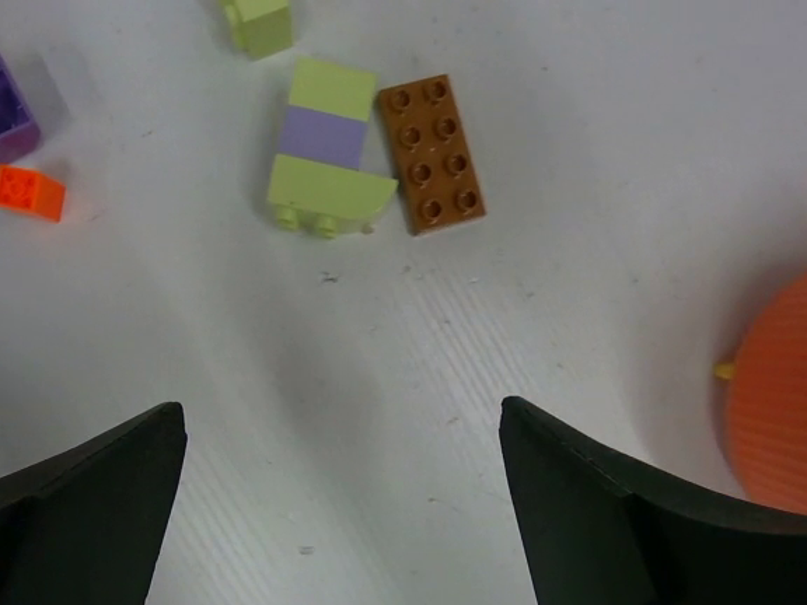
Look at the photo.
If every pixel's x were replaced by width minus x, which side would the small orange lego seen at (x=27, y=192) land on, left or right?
Right.
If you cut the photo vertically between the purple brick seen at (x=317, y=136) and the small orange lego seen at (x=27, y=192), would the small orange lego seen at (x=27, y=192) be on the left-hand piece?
Yes.
